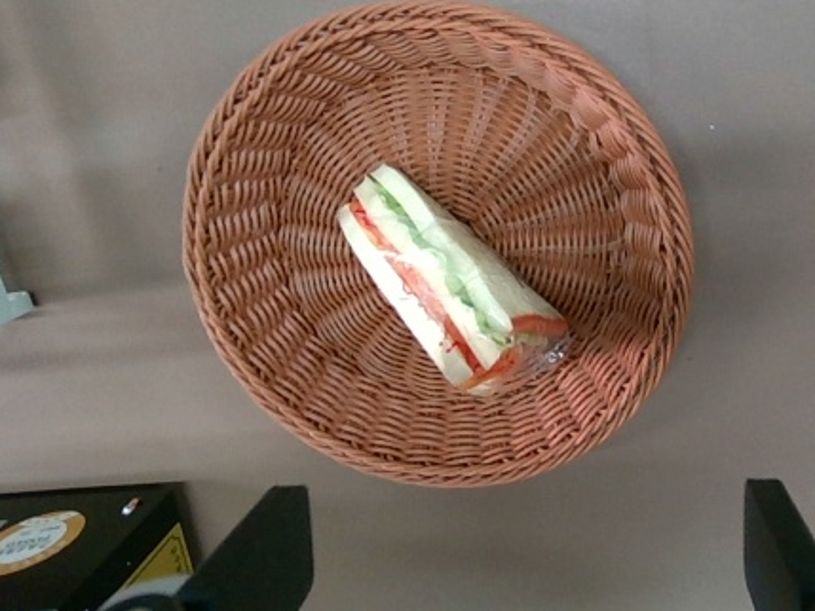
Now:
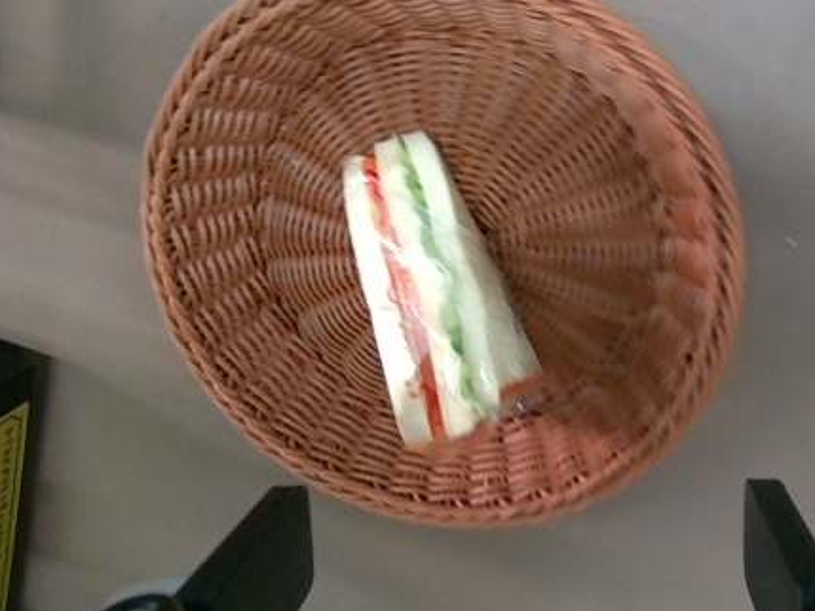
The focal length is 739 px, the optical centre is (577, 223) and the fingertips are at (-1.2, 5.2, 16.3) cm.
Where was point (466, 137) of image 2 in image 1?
[420, 154]
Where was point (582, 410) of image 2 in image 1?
[608, 335]
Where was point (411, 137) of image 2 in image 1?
[378, 172]
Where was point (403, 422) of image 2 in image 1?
[448, 372]
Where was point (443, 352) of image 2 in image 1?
[458, 310]
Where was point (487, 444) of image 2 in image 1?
[548, 396]
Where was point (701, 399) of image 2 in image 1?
[687, 275]
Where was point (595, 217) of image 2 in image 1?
[547, 174]
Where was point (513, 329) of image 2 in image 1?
[517, 284]
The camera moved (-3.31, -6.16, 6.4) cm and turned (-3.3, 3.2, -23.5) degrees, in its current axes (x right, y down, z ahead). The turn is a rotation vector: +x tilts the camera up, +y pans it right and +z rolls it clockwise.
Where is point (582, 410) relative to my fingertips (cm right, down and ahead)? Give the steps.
Same point in image 1: (608, 335)
Lens distortion: small
With the camera's turn undone = (608, 335) rotated by (3.3, -3.2, 23.5) degrees = (529, 288)
Disparity in y = 288 - 410 = -122 px
Pixels from centre = 288 - 223 = 65 px
Depth = (focal length × move down - pixels from centre × move ahead) / disparity = (739 × (-6.16) - 65 × 6.4) / (-122) = (-4552.24 - 416) / (-122) = -4968.24 / (-122) = 40.7 cm
Right of the camera = (x - centre x) × depth / focal length = (582 - 577) × 40.7 / 739 = 0.3 cm
Down from the camera = (y - centre y) × depth / focal length = (410 - 223) × 40.7 / 739 = 10.3 cm
Offset = (right, down, depth) - fingertips = (0.3, 10.3, 40.7) - (-1.2, 5.2, 16.3) = (1.5, 5.1, 24.4) cm
Between the fingers? no
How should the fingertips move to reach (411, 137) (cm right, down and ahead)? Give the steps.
Same point in image 1: (378, 172)
Lens distortion: small
With the camera's turn undone = (378, 172) rotated by (3.3, -3.2, 23.5) degrees = (379, 43)
Disparity in y = 43 - 137 = -94 px
Pixels from centre = 43 - 223 = -180 px
Depth = (focal length × move down - pixels from centre × move ahead) / disparity = (739 × (-6.16) - (-180) × 6.4) / (-94) = (-4552.24 - (-1152)) / (-94) = -3400.24 / (-94) = 36.2 cm
Right of the camera = (x - centre x) × depth / focal length = (411 - 577) × 36.2 / 739 = -8.1 cm
Down from the camera = (y - centre y) × depth / focal length = (137 - 223) × 36.2 / 739 = -4.2 cm
Offset = (right, down, depth) - fingertips = (-8.1, -4.2, 36.2) - (-1.2, 5.2, 16.3) = (-6.9, -9.4, 19.9) cm
Between the fingers? no
